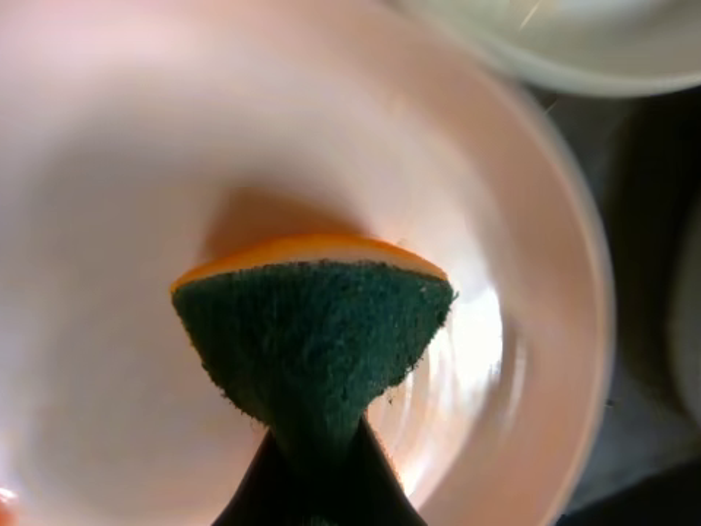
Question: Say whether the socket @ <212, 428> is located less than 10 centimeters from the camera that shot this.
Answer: no socket in view

